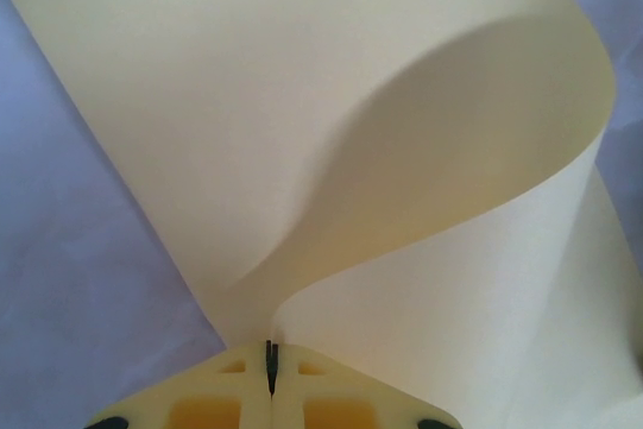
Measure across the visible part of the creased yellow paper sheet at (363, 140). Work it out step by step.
Actual span ≈ 10.8 cm
Edge pixels: (174, 258), (578, 8)
Span in pixels = √((578 - 174)² + (258 - 8)²) = 475 px
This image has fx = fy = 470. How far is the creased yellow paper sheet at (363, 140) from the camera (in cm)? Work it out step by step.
Distance from the camera = focal length × actual span / span in pixels = 470 × 10.8 / 475 = 10.7 cm
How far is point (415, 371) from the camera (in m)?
0.10
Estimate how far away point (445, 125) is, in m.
0.10
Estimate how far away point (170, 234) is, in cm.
9.5
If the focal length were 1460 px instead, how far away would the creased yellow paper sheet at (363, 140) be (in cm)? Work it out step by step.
Distance from the camera = focal length × actual span / span in pixels = 1460 × 10.8 / 475 = 33.2 cm
